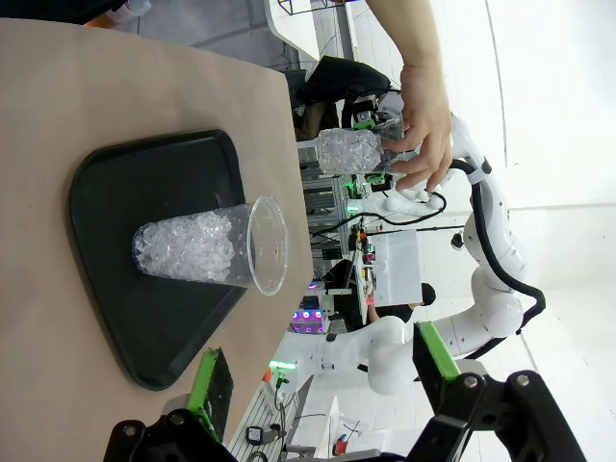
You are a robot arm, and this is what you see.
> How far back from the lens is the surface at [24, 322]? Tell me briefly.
Roughly 0.20 m from the viewpoint.
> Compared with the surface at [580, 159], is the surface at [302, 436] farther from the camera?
no
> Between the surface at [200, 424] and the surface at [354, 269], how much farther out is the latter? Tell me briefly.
Around 2.67 m, I think.
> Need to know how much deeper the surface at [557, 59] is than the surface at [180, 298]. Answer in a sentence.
The gap is 2.70 m.
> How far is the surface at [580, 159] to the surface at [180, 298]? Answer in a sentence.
I get 4.89 m.
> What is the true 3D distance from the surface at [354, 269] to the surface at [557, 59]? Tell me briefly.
Roughly 3.75 m.
